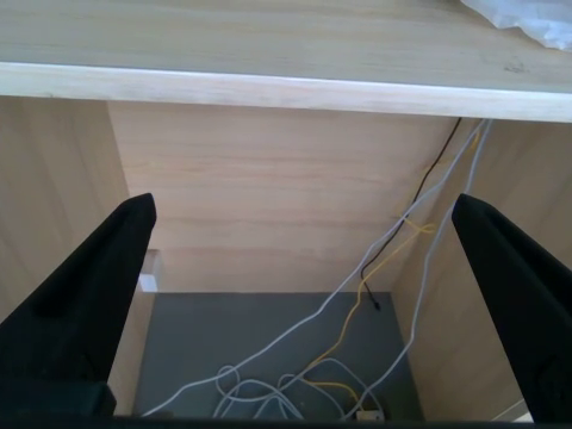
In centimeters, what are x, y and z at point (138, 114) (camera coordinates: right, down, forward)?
(-27.7, -18.5, 73.0)

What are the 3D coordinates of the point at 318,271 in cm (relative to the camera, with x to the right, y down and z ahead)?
(9.3, 16.7, 113.7)

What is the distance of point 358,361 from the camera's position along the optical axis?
3.570ft

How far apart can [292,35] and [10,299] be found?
1.411 ft

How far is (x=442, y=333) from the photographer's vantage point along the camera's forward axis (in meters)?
0.945

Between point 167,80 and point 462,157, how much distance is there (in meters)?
0.783

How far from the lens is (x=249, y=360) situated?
1057mm

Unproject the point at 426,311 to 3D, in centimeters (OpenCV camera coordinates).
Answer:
(36.1, 25.4, 101.8)

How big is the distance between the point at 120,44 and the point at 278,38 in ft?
0.305

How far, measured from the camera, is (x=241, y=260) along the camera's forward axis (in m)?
1.071

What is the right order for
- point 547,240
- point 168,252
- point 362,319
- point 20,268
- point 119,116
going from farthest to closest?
point 362,319
point 168,252
point 119,116
point 547,240
point 20,268

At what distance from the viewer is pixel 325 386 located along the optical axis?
1.041 metres

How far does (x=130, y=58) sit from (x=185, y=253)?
856 mm

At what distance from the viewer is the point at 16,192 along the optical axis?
444 mm

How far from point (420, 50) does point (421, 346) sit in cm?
95.0

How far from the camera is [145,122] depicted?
74.1 cm

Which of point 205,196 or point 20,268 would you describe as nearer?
point 20,268

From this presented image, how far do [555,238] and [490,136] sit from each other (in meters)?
0.243

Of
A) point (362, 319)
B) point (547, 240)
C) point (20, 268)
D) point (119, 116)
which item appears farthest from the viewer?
point (362, 319)

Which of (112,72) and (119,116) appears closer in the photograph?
(112,72)

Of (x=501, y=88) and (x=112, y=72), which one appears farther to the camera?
(x=501, y=88)

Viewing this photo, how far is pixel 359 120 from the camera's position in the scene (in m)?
0.790

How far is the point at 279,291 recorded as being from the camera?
1.198 m
